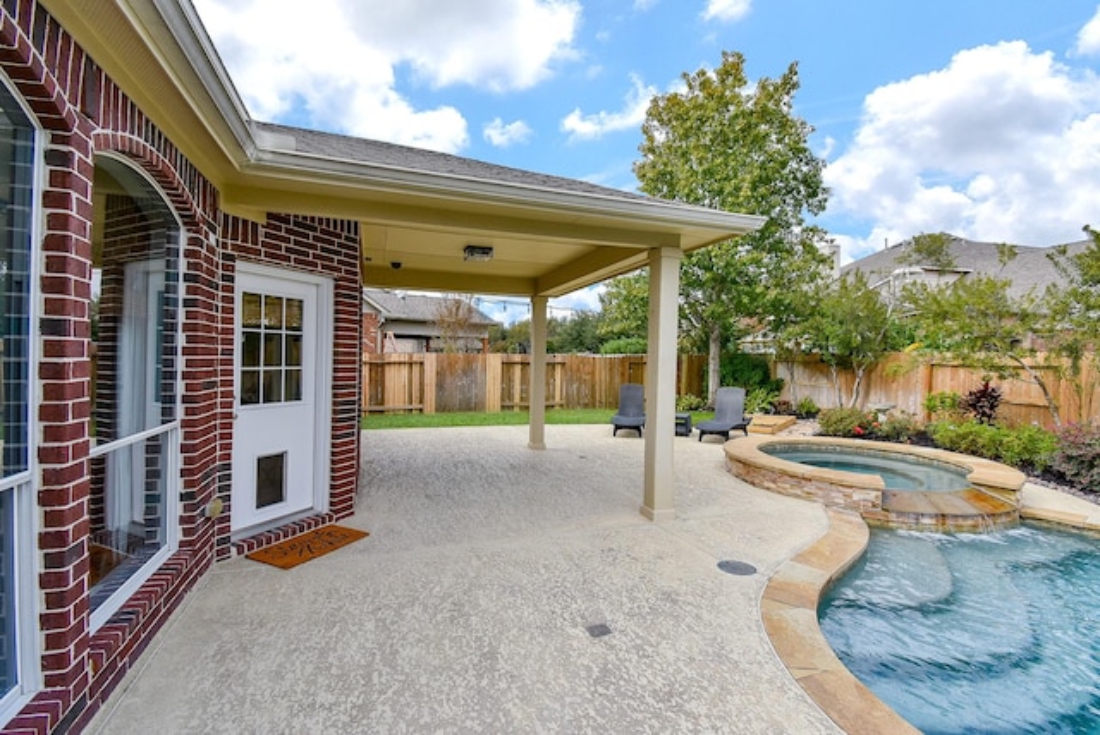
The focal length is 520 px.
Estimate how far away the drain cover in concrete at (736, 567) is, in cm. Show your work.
Opposite edges: (716, 564), (757, 571)
True size ≈ 31.1 cm
Size in the image = √((757 − 716)² + (571 − 564)²) = 42 px
Depth = focal length × true size ÷ size in the image = 520 × 31.1 ÷ 42 = 385.0 cm
